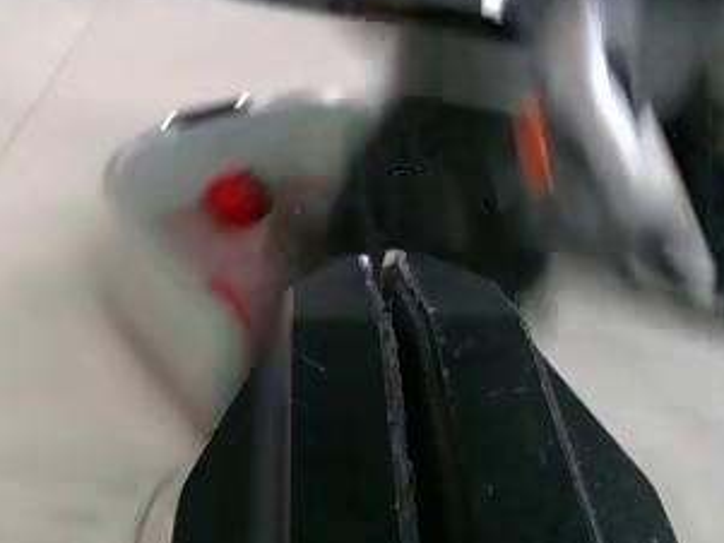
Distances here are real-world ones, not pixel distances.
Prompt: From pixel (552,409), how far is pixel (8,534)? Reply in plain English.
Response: From pixel (552,409) to pixel (8,534) it is 302 mm.

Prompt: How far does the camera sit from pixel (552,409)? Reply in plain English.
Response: The camera depth at pixel (552,409) is 71 mm.

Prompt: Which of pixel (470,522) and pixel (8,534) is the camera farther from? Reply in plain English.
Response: Of pixel (470,522) and pixel (8,534), the one farther from the camera is pixel (8,534).

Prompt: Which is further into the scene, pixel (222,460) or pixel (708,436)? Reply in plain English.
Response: Between pixel (222,460) and pixel (708,436), the greater distance from the camera belongs to pixel (708,436).

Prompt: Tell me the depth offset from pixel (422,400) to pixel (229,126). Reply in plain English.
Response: The distance from the camera to pixel (229,126) exceeds that to pixel (422,400) by 389 mm.

